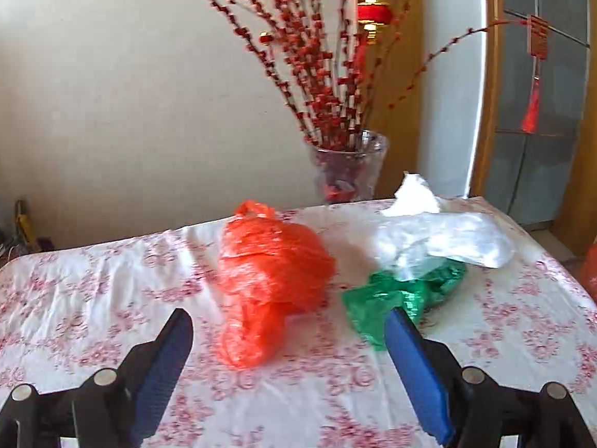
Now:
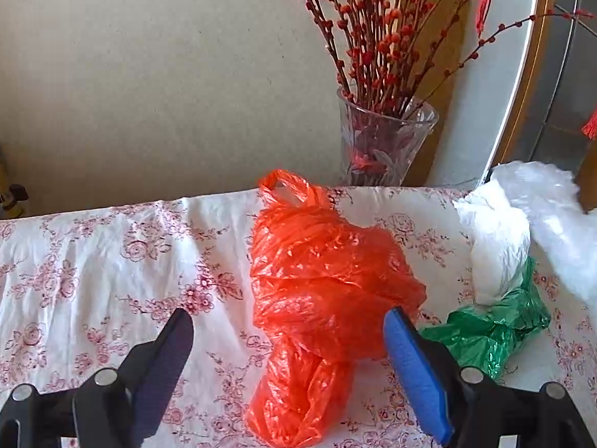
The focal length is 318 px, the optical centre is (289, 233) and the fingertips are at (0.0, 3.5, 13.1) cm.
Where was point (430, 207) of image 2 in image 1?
[365, 214]
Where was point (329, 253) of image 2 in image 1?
[265, 241]
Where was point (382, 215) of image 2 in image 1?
[326, 224]
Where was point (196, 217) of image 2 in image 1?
[192, 237]
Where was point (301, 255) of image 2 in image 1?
[248, 244]
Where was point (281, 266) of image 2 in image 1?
[235, 251]
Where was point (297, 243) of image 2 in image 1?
[246, 238]
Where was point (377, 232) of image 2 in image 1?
[297, 226]
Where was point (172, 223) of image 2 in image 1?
[176, 242]
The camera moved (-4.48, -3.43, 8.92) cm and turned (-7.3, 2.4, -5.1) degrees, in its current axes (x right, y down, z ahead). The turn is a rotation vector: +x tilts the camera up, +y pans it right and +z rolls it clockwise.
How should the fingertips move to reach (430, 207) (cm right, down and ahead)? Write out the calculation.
In image 1: (365, 214)
Lens distortion: too large to triangulate
Estimated depth ≈ 24.1 cm
Right of the camera ≈ 11.5 cm
Down from the camera ≈ -2.1 cm
Offset = (right, down, depth) - fingertips = (11.5, -2.1, 24.1) - (0.0, 3.5, 13.1) = (11.5, -5.6, 11.0) cm
Between the fingers? no
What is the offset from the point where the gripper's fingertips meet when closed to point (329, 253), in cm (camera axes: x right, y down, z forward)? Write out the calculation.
In image 1: (265, 241)
Lens distortion: small
Without the rotation = (265, 241) rotated by (7.3, -2.4, 5.1) degrees = (253, 198)
Parallax in x = 253 - 329 = -76 px
Pixels from centre = 253 - 289 = -36 px
Depth = (focal length * move right - pixels from centre * move ahead) / parallax = (318 * (-4.48) - (-36) * 8.92) / (-76) = (-1424.64 - (-321.12)) / (-76) = -1103.52 / (-76) = 14.5 cm
Right of the camera = (x - centre x) * depth / focal length = (329 - 289) * 14.5 / 318 = 1.8 cm
Down from the camera = (y - centre y) * depth / focal length = (253 - 233) * 14.5 / 318 = 0.9 cm
Offset = (right, down, depth) - fingertips = (1.8, 0.9, 14.5) - (0.0, 3.5, 13.1) = (1.8, -2.6, 1.4) cm
Between the fingers? no
